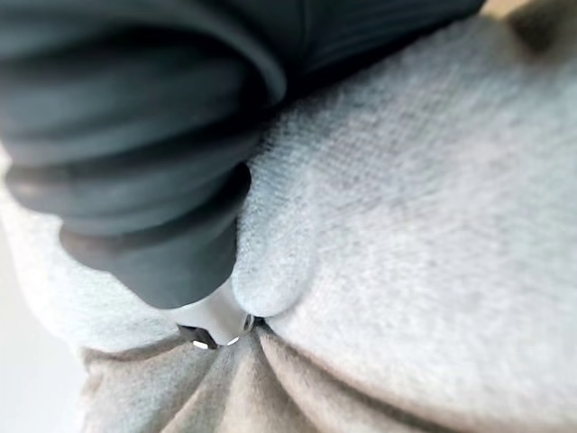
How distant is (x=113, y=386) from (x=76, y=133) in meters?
0.099

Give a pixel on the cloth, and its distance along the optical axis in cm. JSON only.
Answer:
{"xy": [406, 207], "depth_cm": 6.0}

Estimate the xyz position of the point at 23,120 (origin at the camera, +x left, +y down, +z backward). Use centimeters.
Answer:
(4.0, -1.7, -4.1)

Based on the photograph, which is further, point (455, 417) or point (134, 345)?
point (134, 345)

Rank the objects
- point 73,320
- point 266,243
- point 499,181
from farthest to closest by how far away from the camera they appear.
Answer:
point 73,320, point 266,243, point 499,181

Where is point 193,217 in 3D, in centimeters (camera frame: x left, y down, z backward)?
(2.0, -0.2, -6.2)

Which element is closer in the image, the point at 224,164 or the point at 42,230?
the point at 224,164

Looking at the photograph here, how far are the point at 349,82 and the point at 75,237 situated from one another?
72 millimetres

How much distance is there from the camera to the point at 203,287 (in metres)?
0.072

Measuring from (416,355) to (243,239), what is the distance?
0.052 m

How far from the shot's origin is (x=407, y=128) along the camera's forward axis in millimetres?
57

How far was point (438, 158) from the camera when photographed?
5.5 cm

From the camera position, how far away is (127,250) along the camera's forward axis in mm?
60

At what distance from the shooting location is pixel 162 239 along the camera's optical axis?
2.38 inches

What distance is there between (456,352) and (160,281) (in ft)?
0.238

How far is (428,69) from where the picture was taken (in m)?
0.054

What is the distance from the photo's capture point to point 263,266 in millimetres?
73

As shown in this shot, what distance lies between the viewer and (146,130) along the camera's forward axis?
46 millimetres
